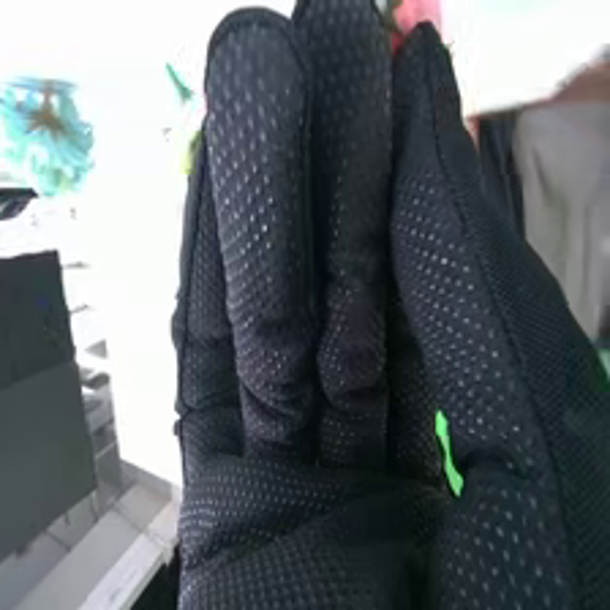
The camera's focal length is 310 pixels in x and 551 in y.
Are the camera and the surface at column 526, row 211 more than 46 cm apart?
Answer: Yes
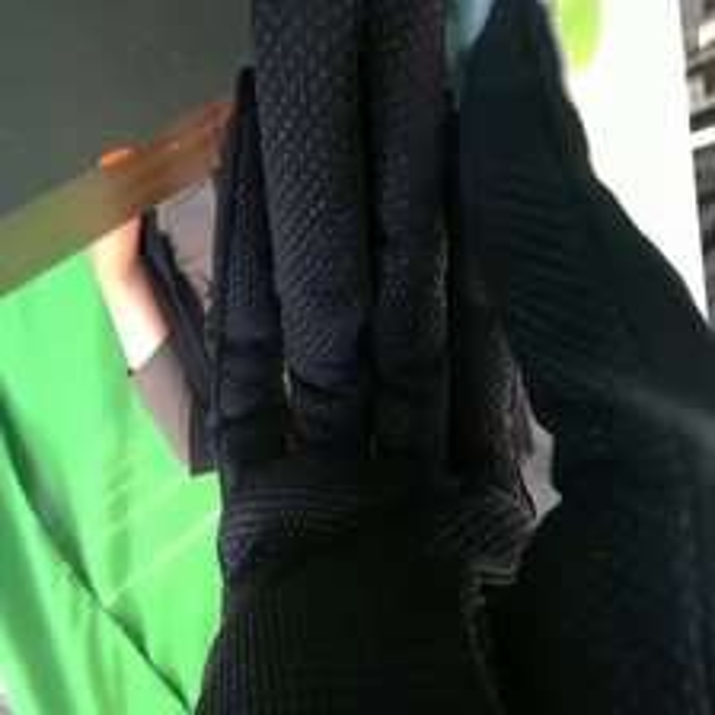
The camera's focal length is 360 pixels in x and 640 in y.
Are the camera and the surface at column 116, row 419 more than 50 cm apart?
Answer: Yes
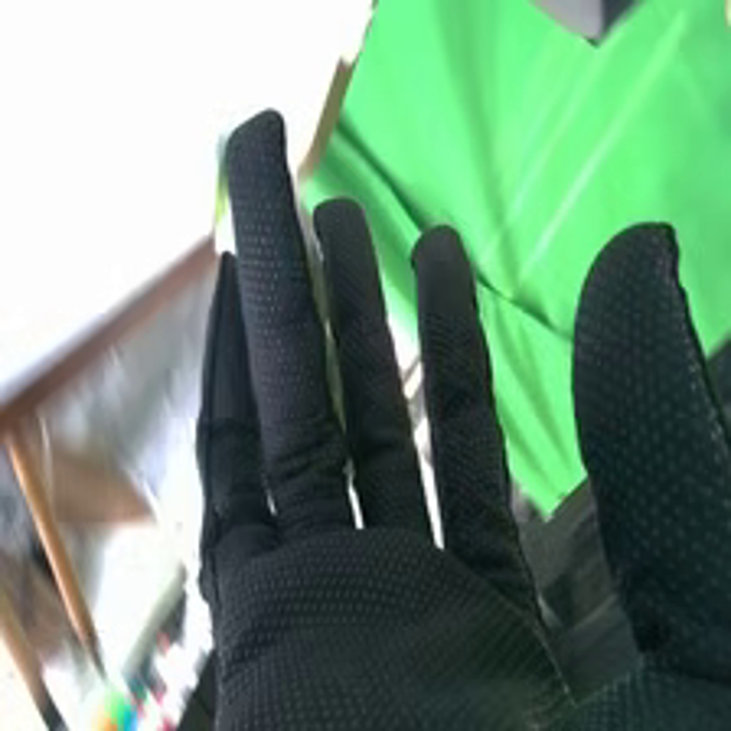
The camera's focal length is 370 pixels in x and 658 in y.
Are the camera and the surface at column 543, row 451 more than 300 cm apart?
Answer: No
